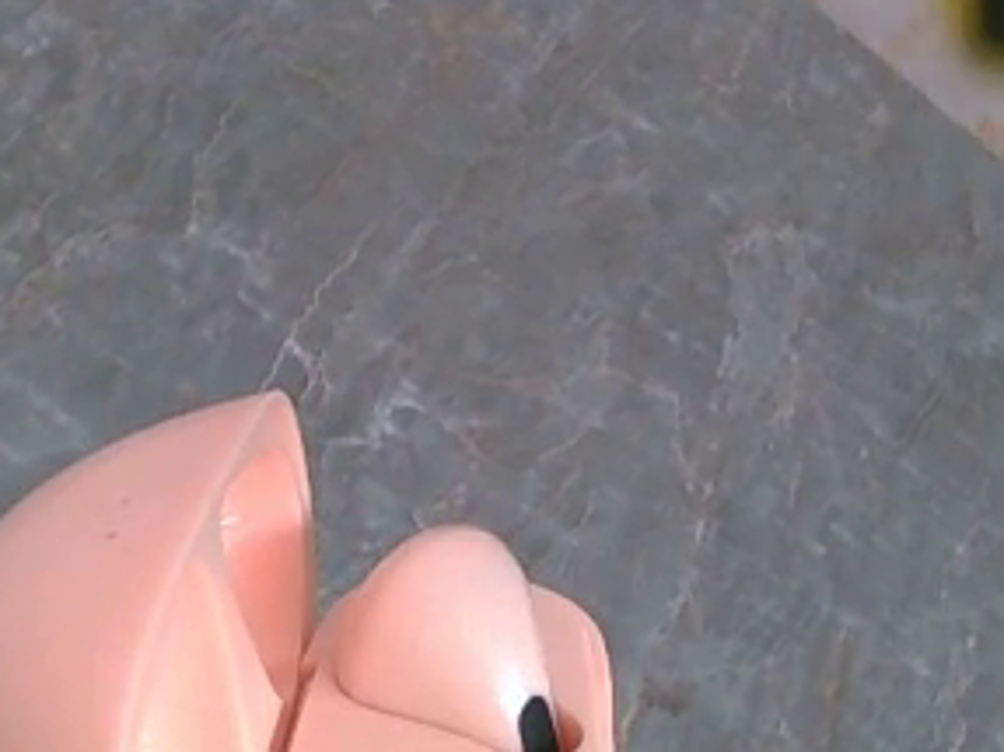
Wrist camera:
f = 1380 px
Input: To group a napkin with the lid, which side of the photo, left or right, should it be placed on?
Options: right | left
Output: left
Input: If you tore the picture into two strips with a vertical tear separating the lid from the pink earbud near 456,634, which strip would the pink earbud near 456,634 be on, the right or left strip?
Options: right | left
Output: right
